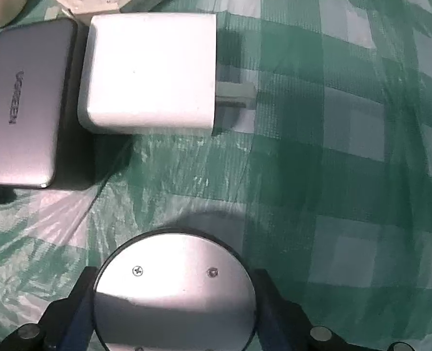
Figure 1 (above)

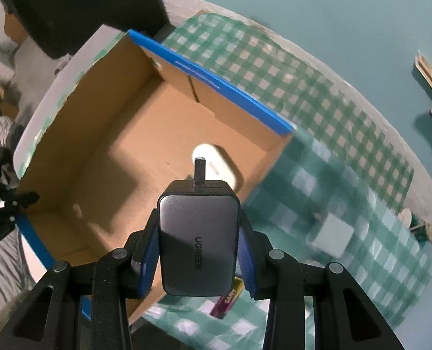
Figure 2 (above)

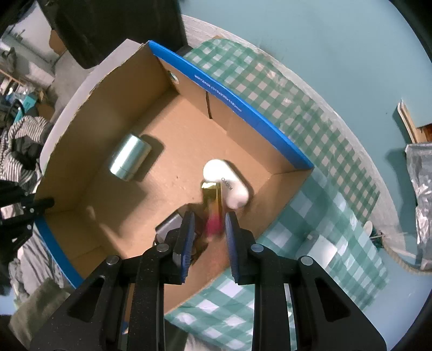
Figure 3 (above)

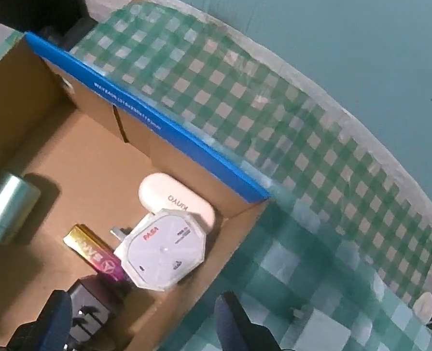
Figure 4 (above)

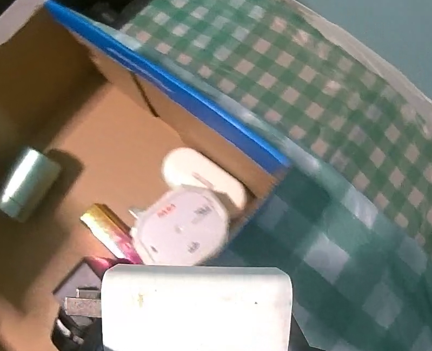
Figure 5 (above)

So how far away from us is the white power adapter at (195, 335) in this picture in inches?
3.6
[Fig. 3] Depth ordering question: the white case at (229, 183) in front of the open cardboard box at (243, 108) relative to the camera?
Nope.
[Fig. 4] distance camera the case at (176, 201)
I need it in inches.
9.9
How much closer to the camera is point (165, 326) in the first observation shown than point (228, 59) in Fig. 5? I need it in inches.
24.6
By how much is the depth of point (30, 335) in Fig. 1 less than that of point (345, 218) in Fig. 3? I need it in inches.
6.3
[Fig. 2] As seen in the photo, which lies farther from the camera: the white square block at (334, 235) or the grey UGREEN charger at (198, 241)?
white square block
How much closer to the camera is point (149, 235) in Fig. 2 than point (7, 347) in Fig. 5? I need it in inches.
6.2
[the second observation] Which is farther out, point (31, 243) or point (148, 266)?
point (31, 243)
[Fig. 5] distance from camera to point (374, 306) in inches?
9.7
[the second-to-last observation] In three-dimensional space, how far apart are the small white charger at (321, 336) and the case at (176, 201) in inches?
7.4
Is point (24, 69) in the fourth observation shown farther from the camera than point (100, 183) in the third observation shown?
Nope.
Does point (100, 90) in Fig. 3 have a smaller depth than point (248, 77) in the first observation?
Nope.
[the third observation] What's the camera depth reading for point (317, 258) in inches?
7.6
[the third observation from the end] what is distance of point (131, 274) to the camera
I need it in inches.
2.5
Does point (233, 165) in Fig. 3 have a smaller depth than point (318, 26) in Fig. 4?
Yep.
